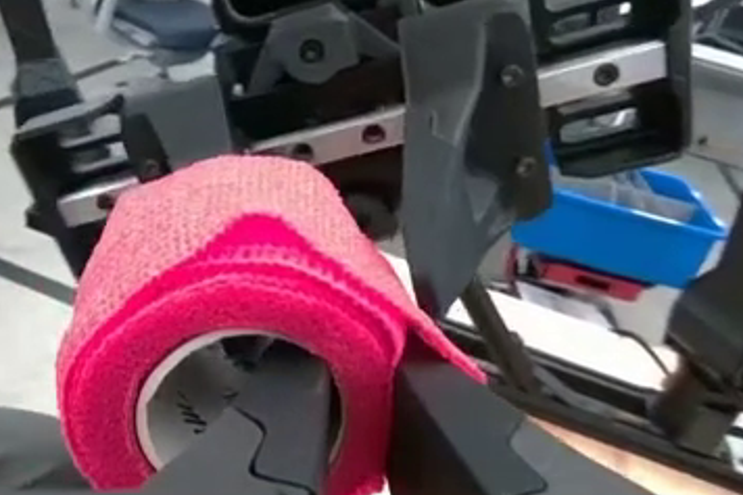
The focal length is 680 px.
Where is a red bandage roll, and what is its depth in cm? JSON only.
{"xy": [236, 255], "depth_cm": 8.9}
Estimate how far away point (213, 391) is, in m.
0.104
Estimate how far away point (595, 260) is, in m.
1.899
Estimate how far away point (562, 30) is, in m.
0.178
